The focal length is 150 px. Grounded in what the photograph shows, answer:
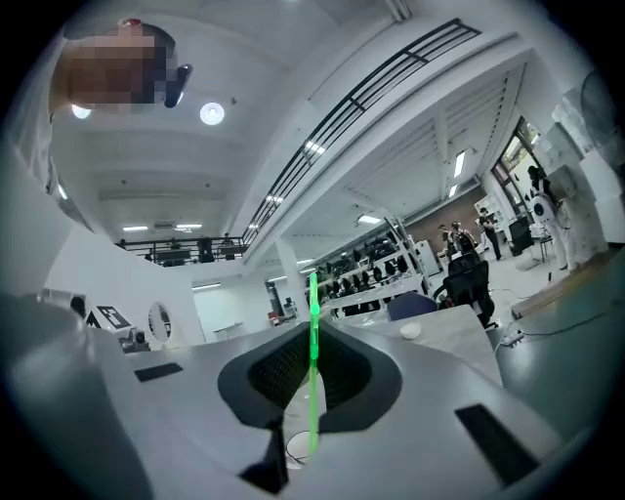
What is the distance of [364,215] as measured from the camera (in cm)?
330.4

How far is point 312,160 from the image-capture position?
2577 mm

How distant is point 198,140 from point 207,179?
150.4cm

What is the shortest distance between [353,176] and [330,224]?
6.901 feet

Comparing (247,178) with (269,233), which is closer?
(269,233)

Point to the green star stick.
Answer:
(313, 371)

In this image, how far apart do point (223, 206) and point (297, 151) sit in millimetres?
4751

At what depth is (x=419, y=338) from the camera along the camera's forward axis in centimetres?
51.9

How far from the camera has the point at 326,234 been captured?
15.378ft

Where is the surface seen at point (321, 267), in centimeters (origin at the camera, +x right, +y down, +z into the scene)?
(18.8, 40.6, 316.0)

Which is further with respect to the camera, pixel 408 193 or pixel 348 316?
pixel 408 193

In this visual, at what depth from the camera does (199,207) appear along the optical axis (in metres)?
5.130

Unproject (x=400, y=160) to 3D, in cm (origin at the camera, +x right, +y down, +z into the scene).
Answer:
(158.9, -158.9, 221.6)

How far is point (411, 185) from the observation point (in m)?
3.132

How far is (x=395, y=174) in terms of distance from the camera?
8.490 ft

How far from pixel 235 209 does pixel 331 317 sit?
515.9cm

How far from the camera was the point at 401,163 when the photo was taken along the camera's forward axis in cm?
229.3

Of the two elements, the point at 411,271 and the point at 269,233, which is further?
the point at 269,233
